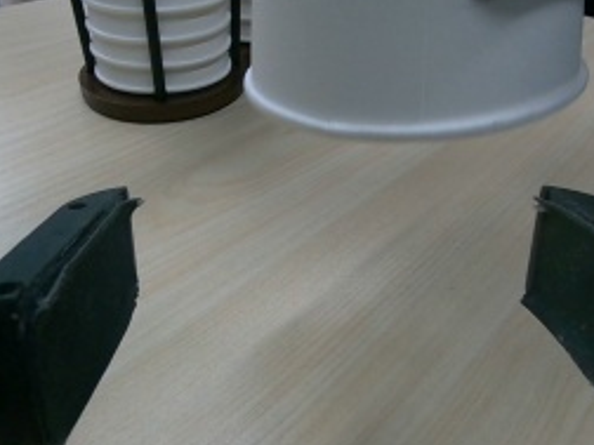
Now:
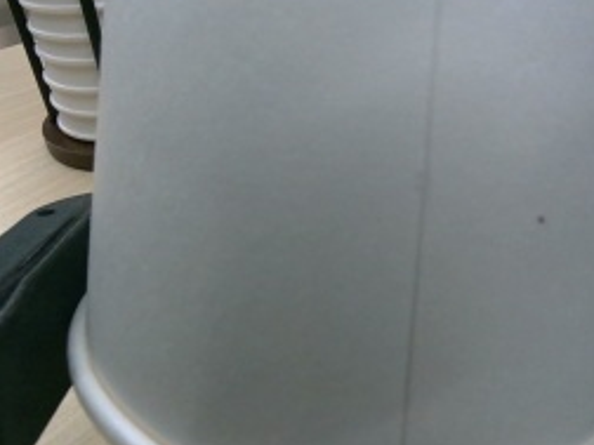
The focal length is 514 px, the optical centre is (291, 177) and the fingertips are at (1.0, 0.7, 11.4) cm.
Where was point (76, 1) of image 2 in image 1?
out of view
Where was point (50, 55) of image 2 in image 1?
[97, 2]
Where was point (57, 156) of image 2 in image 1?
[94, 105]
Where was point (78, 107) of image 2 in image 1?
[122, 57]
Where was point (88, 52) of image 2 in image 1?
[137, 2]
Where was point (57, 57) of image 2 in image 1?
[105, 5]
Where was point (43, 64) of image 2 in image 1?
[86, 13]
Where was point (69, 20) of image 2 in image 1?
out of view
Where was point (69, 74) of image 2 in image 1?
[116, 22]
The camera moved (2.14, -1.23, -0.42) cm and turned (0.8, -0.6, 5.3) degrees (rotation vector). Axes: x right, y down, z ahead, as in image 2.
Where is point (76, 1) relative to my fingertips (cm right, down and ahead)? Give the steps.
Match in image 1: out of view, so can't triangulate
Depth ~ 24.8 cm
Right of the camera ~ -10.5 cm
Down from the camera ~ -8.6 cm
From the fingertips = (right, down, depth) - fingertips = (-10.5, -8.6, 24.8) - (1.0, 0.7, 11.4) = (-11.5, -9.3, 13.4) cm
Between the fingers? no
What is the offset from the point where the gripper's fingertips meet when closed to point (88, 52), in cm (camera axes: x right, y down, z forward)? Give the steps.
Match in image 1: (137, 2)
Lens distortion: small
With the camera's turn undone = (137, 2) rotated by (-0.8, 0.6, -5.3) degrees = (128, 25)
Disparity in x = 128 - 88 = 40 px
Pixels from centre = 128 - 291 = -163 px
Depth = (focal length * move right - pixels from centre * move ahead) / disparity = (514 * 2.14 - (-163) * (-0.42)) / 40 = (1099.96 - 68.46) / 40 = 1031.5 / 40 = 25.8 cm
Right of the camera = (x - centre x) * depth / focal length = (88 - 291) * 25.8 / 514 = -10.2 cm
Down from the camera = (y - centre y) * depth / focal length = (52 - 177) * 25.8 / 514 = -6.3 cm
From the fingertips = (right, down, depth) - fingertips = (-10.2, -6.3, 25.8) - (1.0, 0.7, 11.4) = (-11.2, -7.0, 14.4) cm
Between the fingers? no
